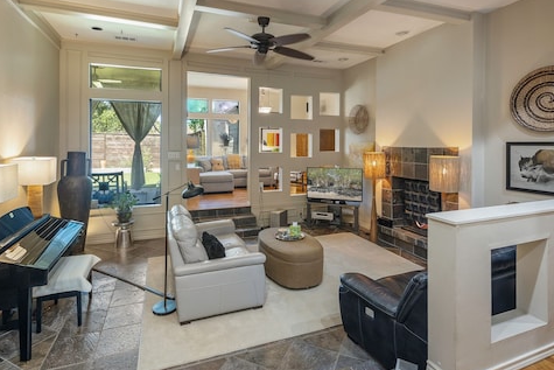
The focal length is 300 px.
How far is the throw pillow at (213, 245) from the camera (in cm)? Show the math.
Endpoints: (206, 231), (218, 259)
Actual span ~ 31.2 cm
Span in the image = sqrt((218 - 206)**2 + (259 - 231)**2) = 30 px
Depth = focal length * actual span / span in the image = 300 * 31.2 / 30 = 312.0 cm
